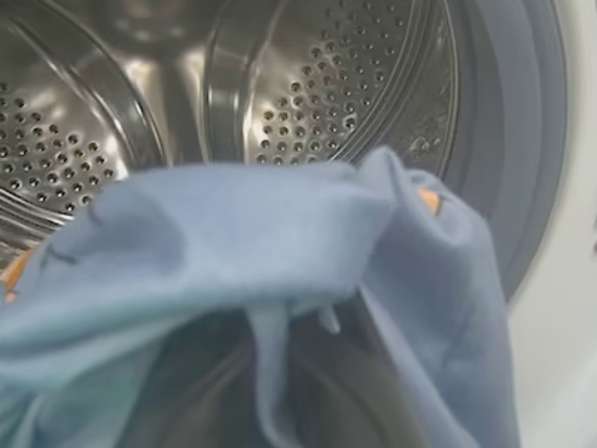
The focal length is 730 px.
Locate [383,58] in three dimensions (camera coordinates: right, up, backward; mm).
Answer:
(69, 136, -598)

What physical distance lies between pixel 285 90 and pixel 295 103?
15mm

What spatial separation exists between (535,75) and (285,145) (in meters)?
0.359

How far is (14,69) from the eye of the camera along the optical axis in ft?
1.793

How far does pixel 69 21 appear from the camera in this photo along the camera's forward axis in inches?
21.28

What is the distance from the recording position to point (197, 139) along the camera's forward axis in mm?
611

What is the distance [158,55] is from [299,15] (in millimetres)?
117

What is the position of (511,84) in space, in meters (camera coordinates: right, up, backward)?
(0.080, 0.052, -0.274)

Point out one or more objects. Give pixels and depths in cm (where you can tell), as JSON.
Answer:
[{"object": "drum", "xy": [128, 33], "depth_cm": 55.6}, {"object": "garment", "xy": [234, 256]}]

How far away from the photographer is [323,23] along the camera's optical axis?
0.570 metres

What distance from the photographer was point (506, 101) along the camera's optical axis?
0.911ft

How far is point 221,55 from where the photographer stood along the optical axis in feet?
1.892

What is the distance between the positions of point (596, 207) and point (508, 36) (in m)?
0.095

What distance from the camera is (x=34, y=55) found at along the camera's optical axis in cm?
54.6

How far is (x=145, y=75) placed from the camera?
0.578m
